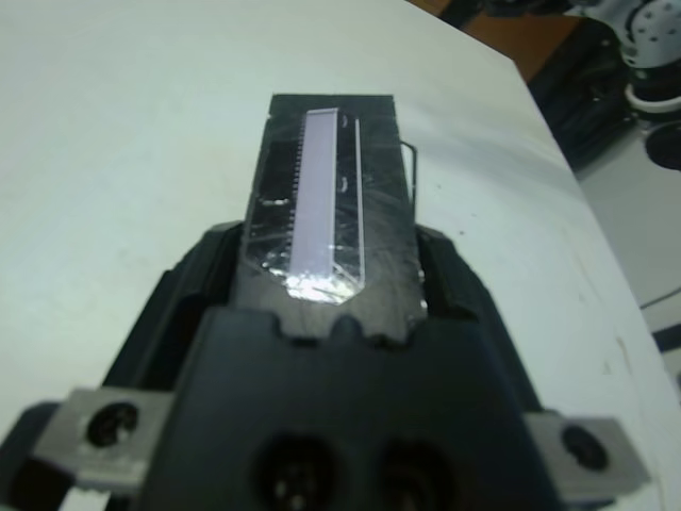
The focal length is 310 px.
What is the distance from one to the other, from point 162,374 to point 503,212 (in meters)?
0.267

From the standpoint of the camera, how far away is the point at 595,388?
0.171 meters

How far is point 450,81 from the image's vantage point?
411 millimetres

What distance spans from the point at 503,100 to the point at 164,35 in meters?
0.430

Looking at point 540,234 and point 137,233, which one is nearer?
point 137,233

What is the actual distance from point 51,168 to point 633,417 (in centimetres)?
32.5

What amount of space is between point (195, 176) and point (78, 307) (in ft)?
0.279

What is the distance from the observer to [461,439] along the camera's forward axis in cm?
4.3

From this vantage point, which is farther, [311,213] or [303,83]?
[303,83]

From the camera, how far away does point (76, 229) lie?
0.128 m

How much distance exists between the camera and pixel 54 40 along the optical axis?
0.648ft

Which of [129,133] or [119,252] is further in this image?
[129,133]

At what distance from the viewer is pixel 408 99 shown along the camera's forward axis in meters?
0.328

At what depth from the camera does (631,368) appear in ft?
0.630

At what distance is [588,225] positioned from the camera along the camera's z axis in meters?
0.294

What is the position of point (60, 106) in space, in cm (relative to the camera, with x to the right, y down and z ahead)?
(-14.2, -8.1, 16.5)

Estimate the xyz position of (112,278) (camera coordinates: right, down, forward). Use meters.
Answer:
(-0.082, 0.008, 0.121)
